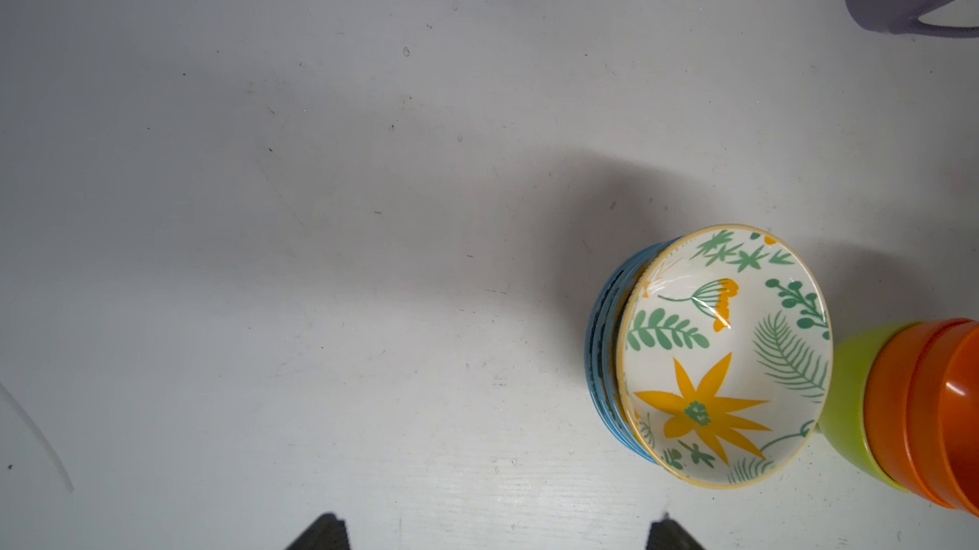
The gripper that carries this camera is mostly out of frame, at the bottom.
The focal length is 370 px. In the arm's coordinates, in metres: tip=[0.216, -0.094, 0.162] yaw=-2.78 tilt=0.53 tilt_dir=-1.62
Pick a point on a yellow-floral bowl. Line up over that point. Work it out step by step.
Yellow-floral bowl: pixel (723, 354)
Where the gripper would land: (448, 410)
Gap right in the picture ≈ 0.163 m
Gap up in the picture ≈ 0.033 m
Picture right, in the arm's axes = (cos(yaw), sin(yaw)) = (cos(-2.78), sin(-2.78)) = (-0.935, -0.354)
Picture up, in the arm's axes = (-sin(yaw), cos(yaw)) = (0.354, -0.935)
Move = gap right × picture right + gap up × picture up = 0.163 × (-0.935, -0.354) + 0.033 × (0.354, -0.935) = (-0.141, -0.089) m
Target = tip + move = (0.216, -0.094) + (-0.141, -0.089) = (0.075, -0.183) m
Length of the move = √((-0.141)² + (-0.089)²) = 0.167 m
Lined up already (within 0.02 m)? 0.167 ≥ 0.02, so no
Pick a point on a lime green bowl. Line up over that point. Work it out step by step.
Lime green bowl: pixel (843, 401)
Where the gripper would land: (448, 410)
Gap right in the picture ≈ 0.275 m
Gap up in the picture ≈ 0.000 m
Picture right, in the arm's axes = (cos(yaw), sin(yaw)) = (cos(-2.78), sin(-2.78)) = (-0.935, -0.354)
Picture up, in the arm's axes = (-sin(yaw), cos(yaw)) = (0.354, -0.935)
Move = gap right × picture right + gap up × picture up = 0.275 × (-0.935, -0.354) + 0.000 × (0.354, -0.935) = (-0.257, -0.097) m
Target = tip + move = (0.216, -0.094) + (-0.257, -0.097) = (-0.041, -0.191) m
Length of the move = √((-0.257)² + (-0.097)²) = 0.275 m
Lined up already (within 0.02 m)? 0.275 ≥ 0.02, so no
